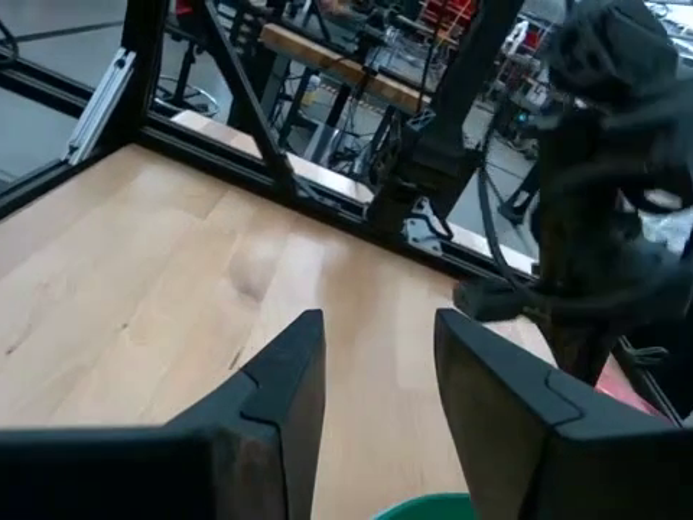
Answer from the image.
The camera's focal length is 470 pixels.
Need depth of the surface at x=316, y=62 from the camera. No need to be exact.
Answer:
Estimated at 176 centimetres.
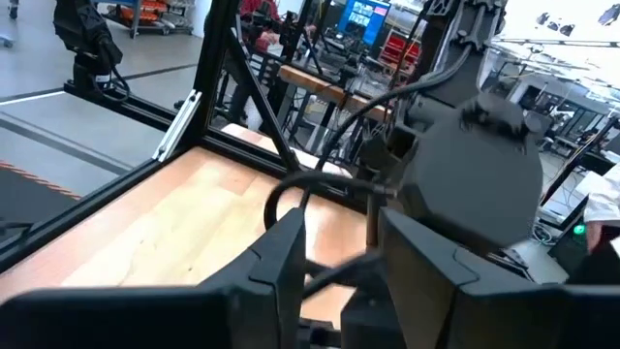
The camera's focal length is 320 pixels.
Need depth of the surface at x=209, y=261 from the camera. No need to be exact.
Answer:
Estimated at 39 centimetres.
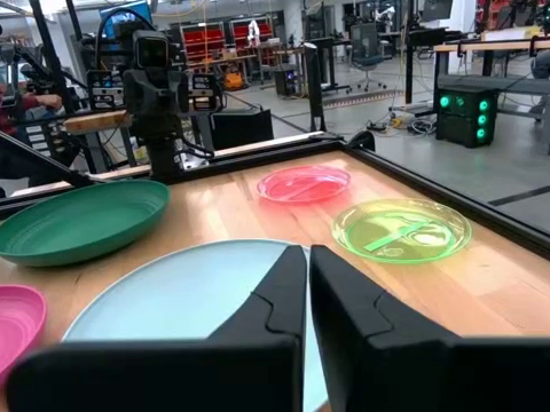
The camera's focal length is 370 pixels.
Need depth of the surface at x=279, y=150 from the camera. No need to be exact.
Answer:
Estimated at 79 centimetres.
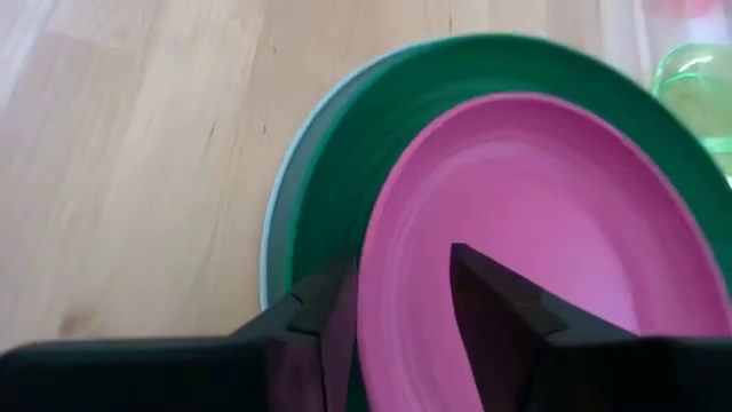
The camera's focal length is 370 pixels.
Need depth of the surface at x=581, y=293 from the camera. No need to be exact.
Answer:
Estimated at 17 centimetres.
